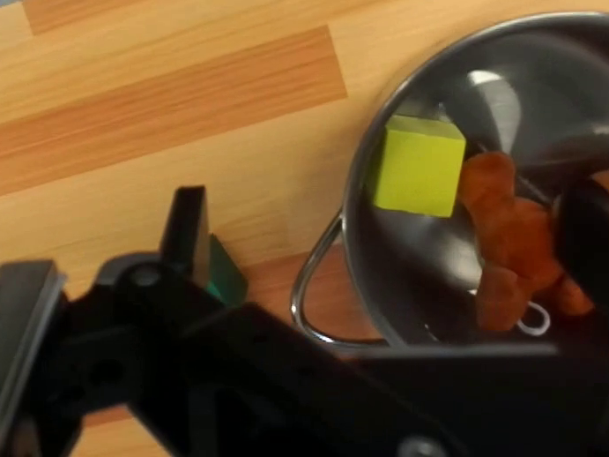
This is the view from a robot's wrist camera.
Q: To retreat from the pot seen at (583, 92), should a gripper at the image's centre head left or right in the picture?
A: Left
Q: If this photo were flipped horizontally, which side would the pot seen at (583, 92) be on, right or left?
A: Left
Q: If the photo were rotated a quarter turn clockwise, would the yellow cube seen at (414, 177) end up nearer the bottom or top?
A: Bottom
